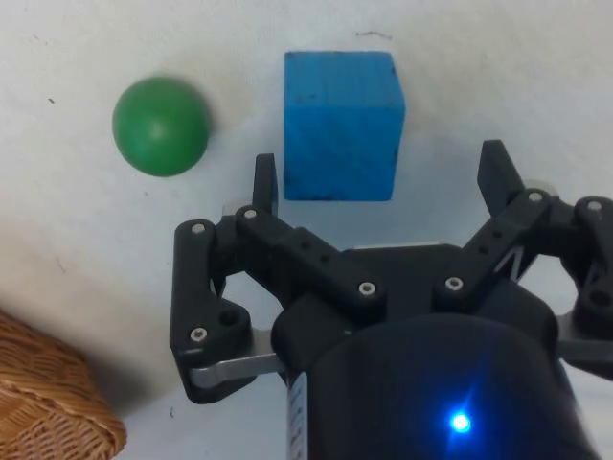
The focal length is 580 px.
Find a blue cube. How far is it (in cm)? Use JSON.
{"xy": [341, 124], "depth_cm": 23.7}
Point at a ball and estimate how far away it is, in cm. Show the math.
Location: (160, 126)
Edges: (161, 76), (161, 176)
Apparent span = 176 − 76 = 100 px
Actual span ≈ 4.4 cm
Distance from the camera = focal length × actual span / apparent span = 580 × 4.4 / 100 = 25.5 cm
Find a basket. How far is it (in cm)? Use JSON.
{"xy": [53, 402], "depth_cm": 35.2}
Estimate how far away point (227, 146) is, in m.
0.302
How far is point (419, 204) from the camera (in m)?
0.331
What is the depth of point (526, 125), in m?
0.298
